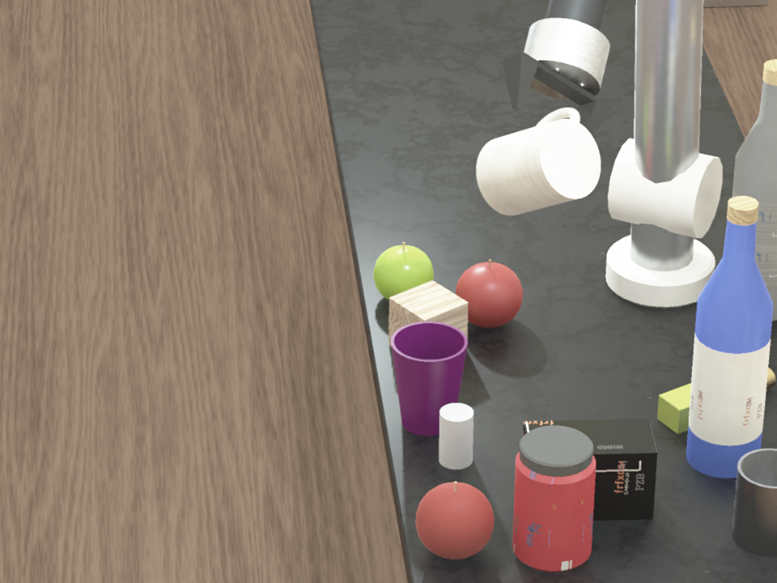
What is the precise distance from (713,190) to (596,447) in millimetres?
489

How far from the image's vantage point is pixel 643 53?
2.994 meters

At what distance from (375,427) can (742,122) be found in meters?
1.208

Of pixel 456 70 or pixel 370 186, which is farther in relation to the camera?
pixel 456 70

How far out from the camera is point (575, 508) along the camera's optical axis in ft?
8.714

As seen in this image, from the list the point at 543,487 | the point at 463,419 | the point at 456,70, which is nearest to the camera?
the point at 543,487

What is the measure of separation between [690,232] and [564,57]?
451 millimetres

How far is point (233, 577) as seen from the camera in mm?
3792

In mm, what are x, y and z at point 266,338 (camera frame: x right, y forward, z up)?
(-191, 4336, -74)

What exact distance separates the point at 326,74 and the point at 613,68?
1.252ft

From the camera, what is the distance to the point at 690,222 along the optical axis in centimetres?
307.3

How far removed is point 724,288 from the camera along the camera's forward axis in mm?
2745

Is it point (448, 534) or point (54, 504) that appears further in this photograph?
point (54, 504)

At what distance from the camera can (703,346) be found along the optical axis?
9.113 ft

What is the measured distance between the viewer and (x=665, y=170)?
3065mm

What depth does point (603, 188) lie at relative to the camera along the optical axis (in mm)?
3381

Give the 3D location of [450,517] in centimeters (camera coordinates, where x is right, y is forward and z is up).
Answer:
(6.0, 267.2, -21.9)
